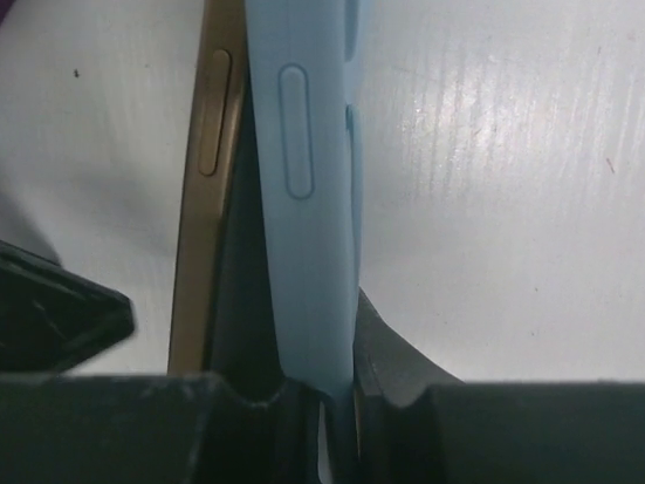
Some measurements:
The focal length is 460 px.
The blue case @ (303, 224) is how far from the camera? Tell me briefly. From the lens, the blue case @ (303, 224) is about 6.8 centimetres away.
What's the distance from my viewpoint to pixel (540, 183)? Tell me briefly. From the lens, pixel (540, 183) is about 13.6 centimetres away.
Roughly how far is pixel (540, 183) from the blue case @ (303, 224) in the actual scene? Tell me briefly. Taking depth into account, pixel (540, 183) and the blue case @ (303, 224) are 9.8 centimetres apart.
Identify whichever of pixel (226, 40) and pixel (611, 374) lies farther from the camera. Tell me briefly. Between pixel (226, 40) and pixel (611, 374), the greater distance from the camera belongs to pixel (611, 374).
